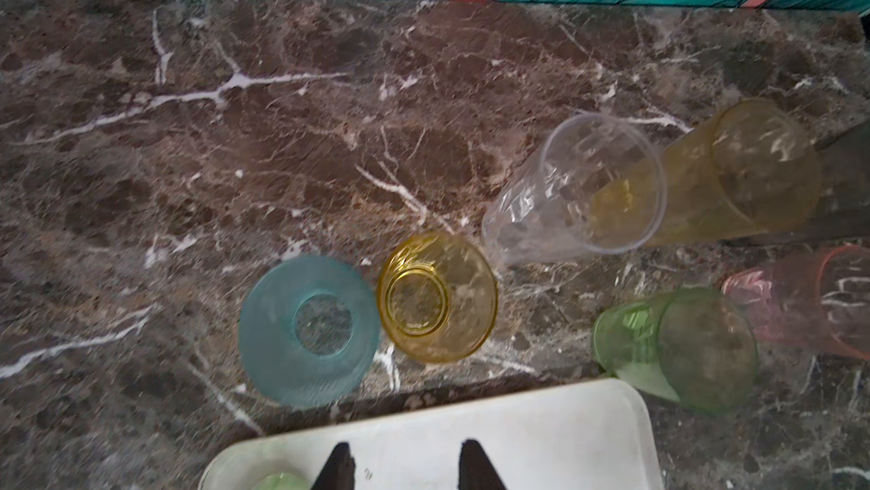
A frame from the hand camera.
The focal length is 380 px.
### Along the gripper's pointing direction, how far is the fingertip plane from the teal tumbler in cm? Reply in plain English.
The along-axis distance from the fingertips to the teal tumbler works out to 11.8 centimetres.

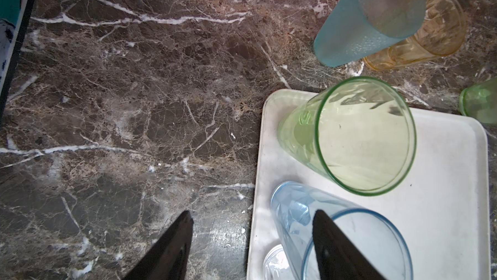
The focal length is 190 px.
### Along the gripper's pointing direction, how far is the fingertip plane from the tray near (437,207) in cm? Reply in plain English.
The along-axis distance from the fingertips to the tray works out to 13.8 centimetres.

